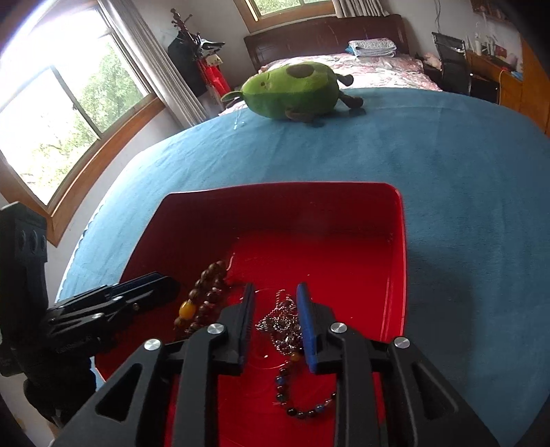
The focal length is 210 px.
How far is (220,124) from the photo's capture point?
480 millimetres

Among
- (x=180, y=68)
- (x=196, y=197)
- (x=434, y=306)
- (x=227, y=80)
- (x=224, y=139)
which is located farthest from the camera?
(x=227, y=80)

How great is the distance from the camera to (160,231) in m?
0.225

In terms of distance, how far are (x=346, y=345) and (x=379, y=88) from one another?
502mm

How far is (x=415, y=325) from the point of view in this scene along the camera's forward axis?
0.424 feet

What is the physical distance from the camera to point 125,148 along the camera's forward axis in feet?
3.961

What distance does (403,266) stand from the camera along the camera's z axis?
10.2 centimetres

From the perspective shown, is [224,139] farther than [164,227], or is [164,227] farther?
[224,139]

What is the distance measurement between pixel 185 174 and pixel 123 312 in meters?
0.342

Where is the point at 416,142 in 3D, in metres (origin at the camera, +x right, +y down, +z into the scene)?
(0.198, -0.128, 0.226)

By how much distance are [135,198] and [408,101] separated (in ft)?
2.116

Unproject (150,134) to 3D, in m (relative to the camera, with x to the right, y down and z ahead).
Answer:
(-1.032, -0.828, 1.392)

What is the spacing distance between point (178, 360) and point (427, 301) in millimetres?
177

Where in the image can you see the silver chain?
[280,326]

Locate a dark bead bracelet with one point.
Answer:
(303,402)

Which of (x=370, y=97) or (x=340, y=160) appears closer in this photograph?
(x=340, y=160)

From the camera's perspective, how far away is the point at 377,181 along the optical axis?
0.215m

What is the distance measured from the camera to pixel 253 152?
0.333 metres

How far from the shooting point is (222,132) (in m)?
0.439
